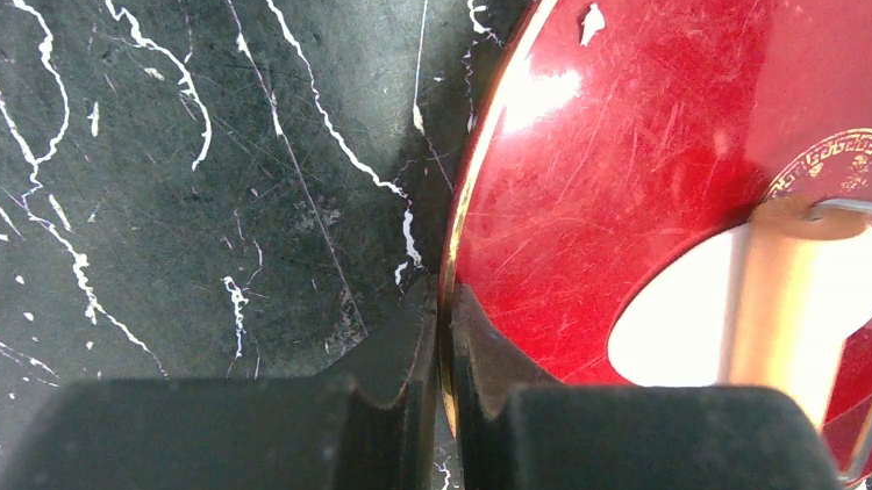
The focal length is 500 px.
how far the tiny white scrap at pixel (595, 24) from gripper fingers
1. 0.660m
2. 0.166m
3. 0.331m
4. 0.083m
4

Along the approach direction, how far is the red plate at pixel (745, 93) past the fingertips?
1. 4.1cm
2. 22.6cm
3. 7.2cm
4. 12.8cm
1

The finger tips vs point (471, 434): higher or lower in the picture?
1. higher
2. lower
1

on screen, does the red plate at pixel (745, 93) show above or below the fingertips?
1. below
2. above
2

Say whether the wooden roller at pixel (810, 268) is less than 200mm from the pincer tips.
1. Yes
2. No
1

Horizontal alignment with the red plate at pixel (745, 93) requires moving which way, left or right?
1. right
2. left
1

